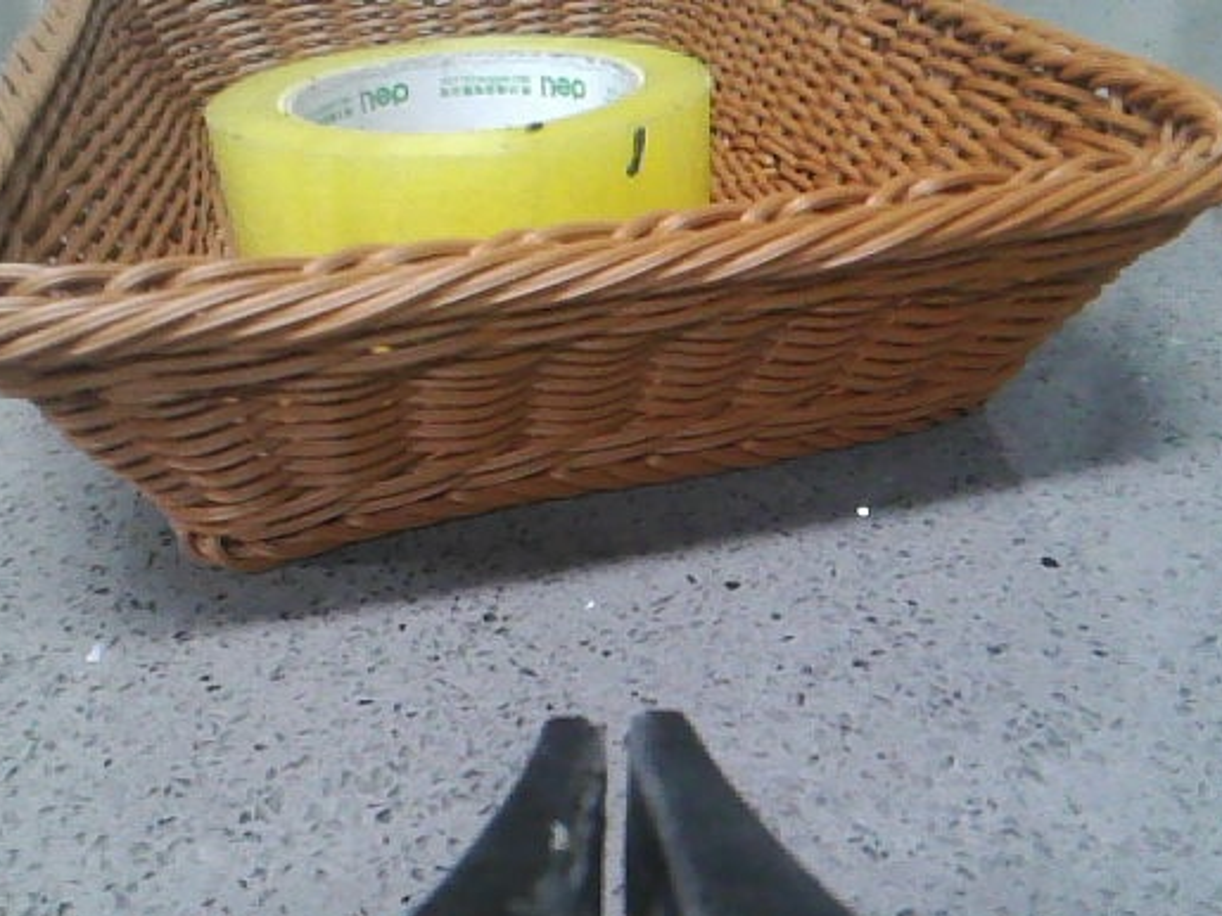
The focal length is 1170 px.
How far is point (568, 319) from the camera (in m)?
0.19
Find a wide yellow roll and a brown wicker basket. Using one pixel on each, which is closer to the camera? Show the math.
Wide yellow roll: at (478, 136), depth ≈ 22.7 cm
Brown wicker basket: at (603, 380), depth ≈ 20.6 cm
Compare the depths: 20.6 < 22.7
Closer: brown wicker basket
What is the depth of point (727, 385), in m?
0.22
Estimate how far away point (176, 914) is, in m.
0.16
